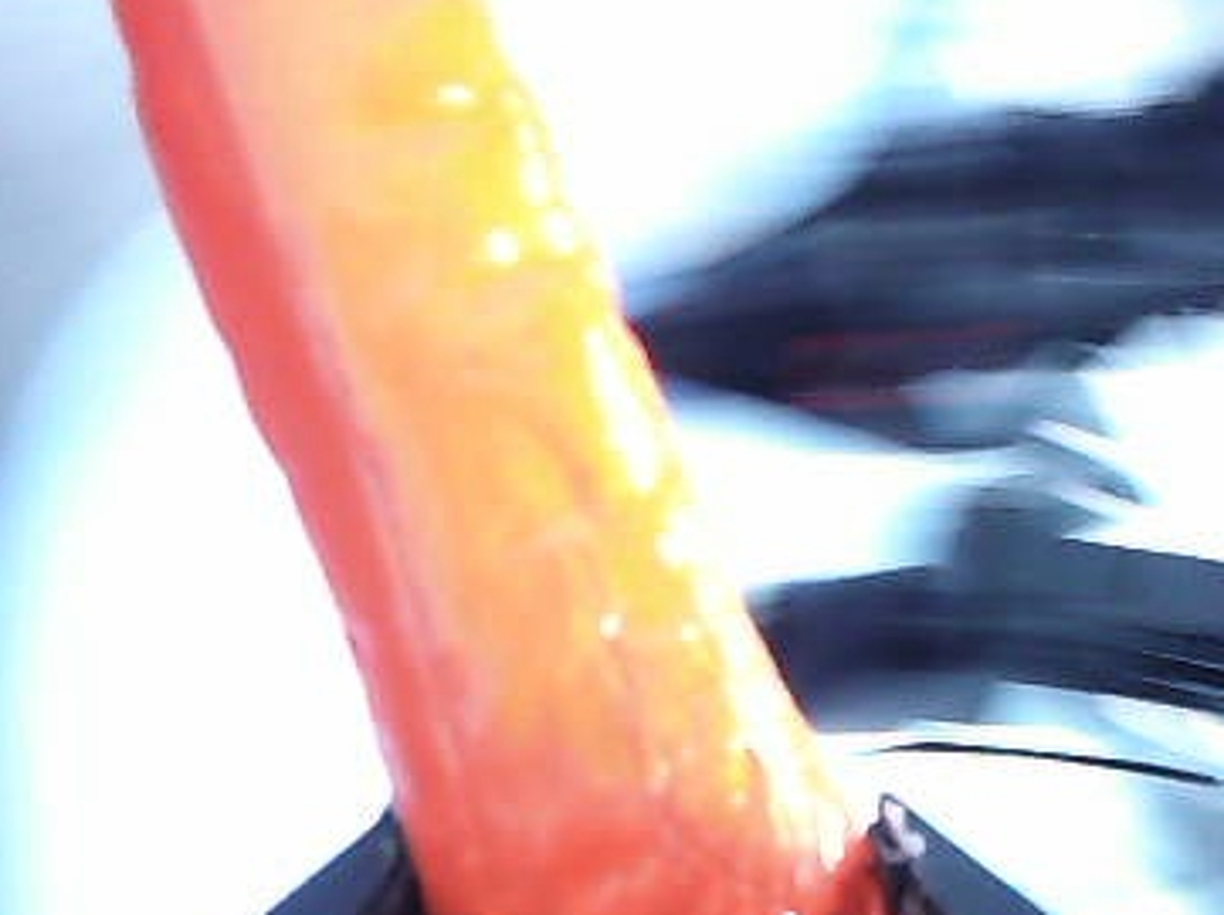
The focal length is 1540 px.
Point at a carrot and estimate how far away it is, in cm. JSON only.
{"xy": [459, 499], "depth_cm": 11.4}
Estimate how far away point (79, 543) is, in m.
0.393
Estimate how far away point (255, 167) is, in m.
0.120
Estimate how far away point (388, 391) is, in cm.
11.6
